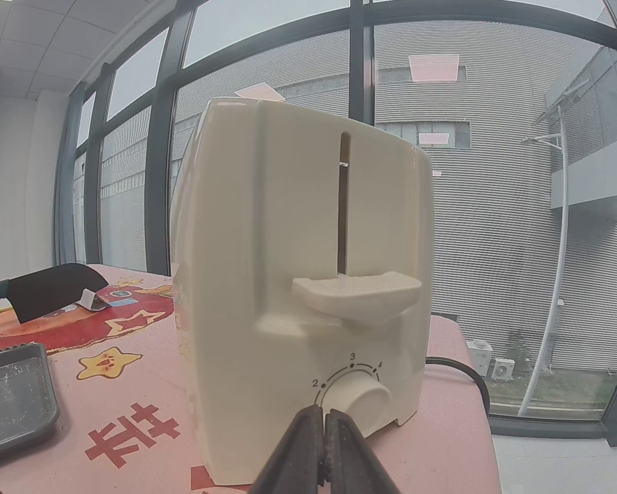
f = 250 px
<question>Taking 0.2 m as the threshold, is the spot at pixel [203, 164] beyond it from the camera?</question>
<answer>No</answer>
<question>At what distance from the camera does the lever @ [355, 290] appear?</question>
<answer>0.082 m, roughly.</answer>
<question>Work out how far the dial is from the camera's viewpoint.</question>
<answer>The dial sits about 0.087 m away.</answer>
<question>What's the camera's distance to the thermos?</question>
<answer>I can't spot any thermos.</answer>
<question>What distance is the spot at pixel [325, 278] from the camera at?</question>
<answer>It's roughly 0.097 m from the lens.</answer>
